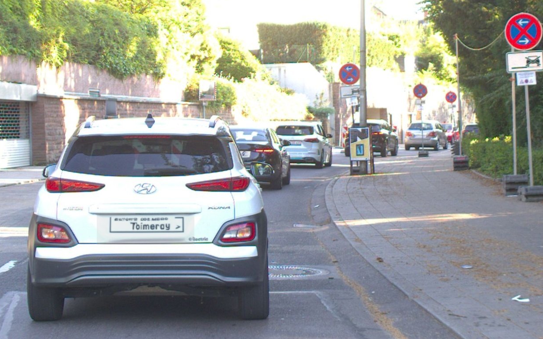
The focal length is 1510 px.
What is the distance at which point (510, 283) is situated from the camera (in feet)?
43.2

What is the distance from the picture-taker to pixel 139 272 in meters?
10.5

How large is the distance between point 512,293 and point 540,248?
3.81 m

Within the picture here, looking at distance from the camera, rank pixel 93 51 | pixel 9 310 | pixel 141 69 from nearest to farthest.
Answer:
1. pixel 9 310
2. pixel 93 51
3. pixel 141 69

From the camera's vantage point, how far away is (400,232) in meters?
19.1

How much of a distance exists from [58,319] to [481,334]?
2.99 meters

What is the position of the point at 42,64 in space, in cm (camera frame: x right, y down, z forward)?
(-757, -345, 4976)

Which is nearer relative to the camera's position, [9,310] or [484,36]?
[9,310]

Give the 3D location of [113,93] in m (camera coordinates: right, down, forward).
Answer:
(-6.11, -2.93, 58.33)

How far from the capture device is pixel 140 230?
1054 cm

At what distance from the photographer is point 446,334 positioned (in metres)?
10.7

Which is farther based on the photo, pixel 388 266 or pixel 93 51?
pixel 93 51

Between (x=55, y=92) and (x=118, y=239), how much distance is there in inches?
1543

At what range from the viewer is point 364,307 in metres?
12.6

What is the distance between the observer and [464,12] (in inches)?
1618

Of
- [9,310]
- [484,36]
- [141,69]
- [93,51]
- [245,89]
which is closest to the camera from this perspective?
[9,310]

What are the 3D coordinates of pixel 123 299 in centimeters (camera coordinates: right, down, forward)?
(-108, 94, 1102)

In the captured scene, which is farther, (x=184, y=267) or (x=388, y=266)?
(x=388, y=266)

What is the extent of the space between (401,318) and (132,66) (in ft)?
161

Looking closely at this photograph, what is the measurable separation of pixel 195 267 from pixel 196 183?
59 cm

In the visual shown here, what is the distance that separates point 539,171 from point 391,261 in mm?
13215

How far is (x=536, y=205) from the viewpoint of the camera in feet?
76.9

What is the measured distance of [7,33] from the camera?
4540 centimetres
